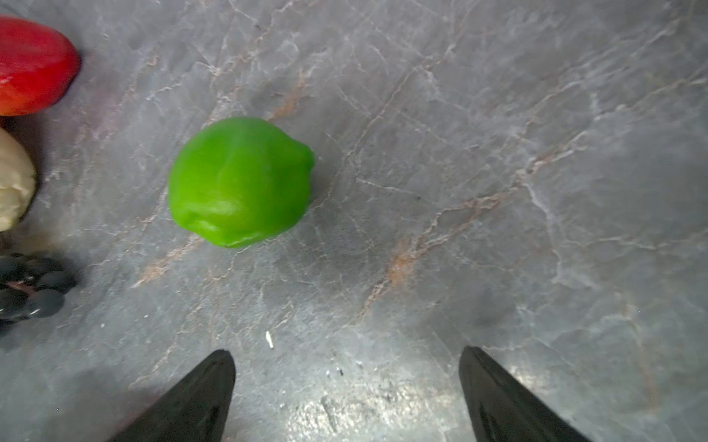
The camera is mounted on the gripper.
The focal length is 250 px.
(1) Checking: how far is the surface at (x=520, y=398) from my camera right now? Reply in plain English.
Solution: The photo places the surface at (x=520, y=398) at a depth of 6.8 centimeters.
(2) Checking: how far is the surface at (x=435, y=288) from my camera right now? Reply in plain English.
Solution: The photo places the surface at (x=435, y=288) at a depth of 11.4 centimeters.
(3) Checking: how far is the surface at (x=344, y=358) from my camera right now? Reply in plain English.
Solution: The photo places the surface at (x=344, y=358) at a depth of 12.8 centimeters.
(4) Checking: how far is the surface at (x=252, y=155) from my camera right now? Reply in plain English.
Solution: The photo places the surface at (x=252, y=155) at a depth of 9.5 centimeters.
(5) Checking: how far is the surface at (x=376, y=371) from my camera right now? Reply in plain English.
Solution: The photo places the surface at (x=376, y=371) at a depth of 12.3 centimeters.
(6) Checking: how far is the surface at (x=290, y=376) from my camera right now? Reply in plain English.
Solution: The photo places the surface at (x=290, y=376) at a depth of 13.8 centimeters.
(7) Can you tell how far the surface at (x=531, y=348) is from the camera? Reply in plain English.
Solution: The depth at the surface at (x=531, y=348) is 10.4 centimeters.
